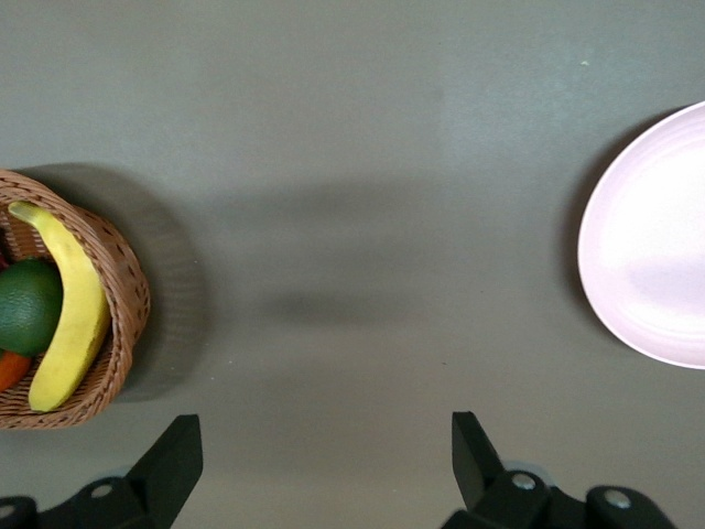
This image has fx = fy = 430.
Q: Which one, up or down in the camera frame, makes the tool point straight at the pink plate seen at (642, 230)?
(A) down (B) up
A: B
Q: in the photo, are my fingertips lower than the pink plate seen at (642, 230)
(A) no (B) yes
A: B
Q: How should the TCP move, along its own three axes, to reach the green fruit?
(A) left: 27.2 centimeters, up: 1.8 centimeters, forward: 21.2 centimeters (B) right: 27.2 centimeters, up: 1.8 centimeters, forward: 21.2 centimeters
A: A
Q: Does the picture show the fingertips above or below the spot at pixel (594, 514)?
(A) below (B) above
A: B
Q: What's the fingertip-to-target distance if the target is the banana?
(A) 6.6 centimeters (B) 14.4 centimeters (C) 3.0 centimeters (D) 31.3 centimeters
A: D
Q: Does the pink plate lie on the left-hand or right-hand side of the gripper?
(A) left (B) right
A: B
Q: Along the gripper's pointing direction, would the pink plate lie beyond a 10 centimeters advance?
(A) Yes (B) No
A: A
